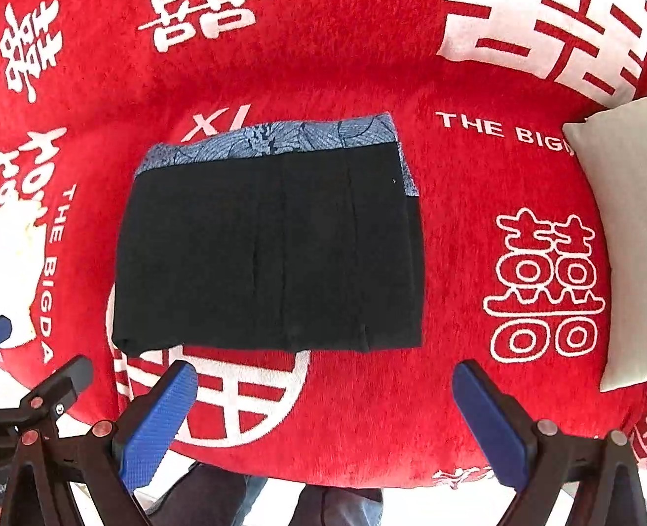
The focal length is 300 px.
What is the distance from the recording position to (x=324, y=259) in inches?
9.11

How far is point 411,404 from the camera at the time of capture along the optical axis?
0.870 ft

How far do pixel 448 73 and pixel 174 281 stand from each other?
388 mm

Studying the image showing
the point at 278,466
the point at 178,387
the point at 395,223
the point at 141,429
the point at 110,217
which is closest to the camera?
the point at 141,429

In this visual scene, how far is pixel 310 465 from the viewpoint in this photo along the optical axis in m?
0.279

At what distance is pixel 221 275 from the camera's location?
23.9cm

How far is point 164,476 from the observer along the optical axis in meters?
0.751

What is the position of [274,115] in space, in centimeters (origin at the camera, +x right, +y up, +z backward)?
(-6.3, 19.2, -36.1)

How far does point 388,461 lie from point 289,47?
48.0 cm

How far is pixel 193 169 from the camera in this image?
254 millimetres

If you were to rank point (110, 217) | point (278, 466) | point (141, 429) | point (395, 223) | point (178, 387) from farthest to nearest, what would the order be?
point (110, 217)
point (278, 466)
point (395, 223)
point (178, 387)
point (141, 429)

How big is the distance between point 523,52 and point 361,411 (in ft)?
1.497

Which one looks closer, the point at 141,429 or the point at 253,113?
the point at 141,429

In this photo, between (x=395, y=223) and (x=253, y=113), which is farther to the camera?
(x=253, y=113)

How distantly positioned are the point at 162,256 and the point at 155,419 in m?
0.194

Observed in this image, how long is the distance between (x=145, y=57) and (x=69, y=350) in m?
0.430

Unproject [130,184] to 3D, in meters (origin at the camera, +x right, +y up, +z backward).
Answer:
(-0.286, 0.120, -0.375)

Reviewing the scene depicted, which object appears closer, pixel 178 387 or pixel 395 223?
pixel 178 387

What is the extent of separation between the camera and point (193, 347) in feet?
0.971

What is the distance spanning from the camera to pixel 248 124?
1.189 ft

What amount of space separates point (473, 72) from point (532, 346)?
334 millimetres

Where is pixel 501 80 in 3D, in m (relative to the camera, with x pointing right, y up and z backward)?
(0.232, 0.242, -0.295)

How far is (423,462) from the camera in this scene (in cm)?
26.5
